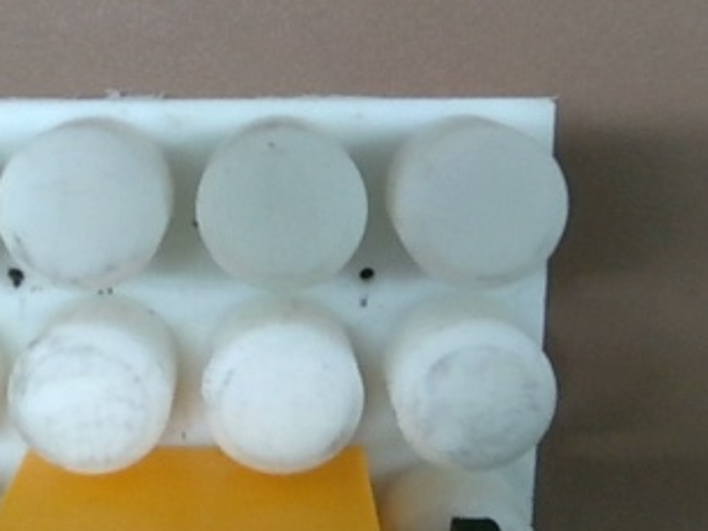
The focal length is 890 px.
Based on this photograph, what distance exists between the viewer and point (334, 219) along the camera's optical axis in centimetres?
14.5

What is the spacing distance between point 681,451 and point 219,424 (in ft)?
0.304

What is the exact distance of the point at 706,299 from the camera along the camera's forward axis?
0.177m

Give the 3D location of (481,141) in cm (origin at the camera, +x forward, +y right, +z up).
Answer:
(14.5, 2.0, 2.0)

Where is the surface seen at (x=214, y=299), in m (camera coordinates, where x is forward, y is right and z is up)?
(0.158, -0.025, -0.006)

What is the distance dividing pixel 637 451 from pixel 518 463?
2.6cm

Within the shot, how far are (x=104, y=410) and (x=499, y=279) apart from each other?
6.8cm

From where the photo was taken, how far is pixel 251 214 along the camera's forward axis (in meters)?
0.142

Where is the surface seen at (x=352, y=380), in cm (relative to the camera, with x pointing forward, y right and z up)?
(15.3, -0.1, -1.9)

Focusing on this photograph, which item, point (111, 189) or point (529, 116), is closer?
point (111, 189)

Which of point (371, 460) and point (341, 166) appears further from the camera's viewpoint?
point (371, 460)

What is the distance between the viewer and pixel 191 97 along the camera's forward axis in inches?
6.12

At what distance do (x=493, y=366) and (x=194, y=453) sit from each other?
0.055 m

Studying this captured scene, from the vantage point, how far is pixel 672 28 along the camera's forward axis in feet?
0.532

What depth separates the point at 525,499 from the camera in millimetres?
178

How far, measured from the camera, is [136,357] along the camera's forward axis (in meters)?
0.146

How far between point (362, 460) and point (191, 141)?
0.065 metres

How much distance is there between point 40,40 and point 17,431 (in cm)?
7.1

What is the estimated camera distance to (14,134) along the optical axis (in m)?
0.147

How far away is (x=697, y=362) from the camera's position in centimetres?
18.0
